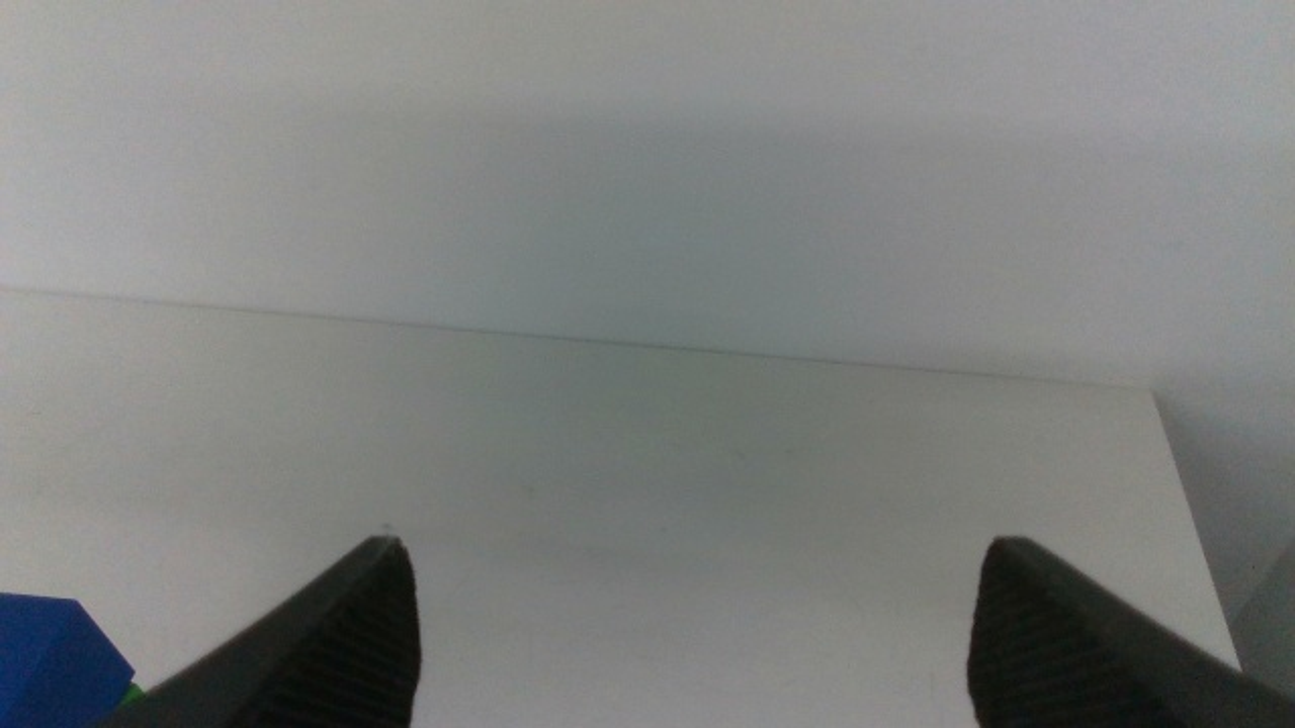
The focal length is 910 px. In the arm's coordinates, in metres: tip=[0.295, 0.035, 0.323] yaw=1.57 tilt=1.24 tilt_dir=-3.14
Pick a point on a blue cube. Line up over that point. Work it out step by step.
Blue cube: at (65, 670)
Spot straight below the gripper: below the picture
Error right in the picture ≈ -0.213 m
Error up in the picture ≈ 0.108 m
Picture right, in the arm's axes = (cos(yaw), sin(yaw)) = (cos(1.57), sin(1.57)) = (0.001, 1.000)
Picture up, in the arm's axes = (-sin(yaw), cos(yaw)) = (-1.000, 0.001)
Move = error right × picture right + error up × picture up = -0.213 × (0.001, 1.000) + 0.108 × (-1.000, 0.001) = (-0.108, -0.213) m
New position = tip + move = (0.295, 0.035) + (-0.108, -0.213) = (0.187, -0.178) m
Distance to move = √((-0.108)² + (-0.213)²) = 0.239 m
Lined up already (within 0.02 m)? 0.239 ≥ 0.02, so no
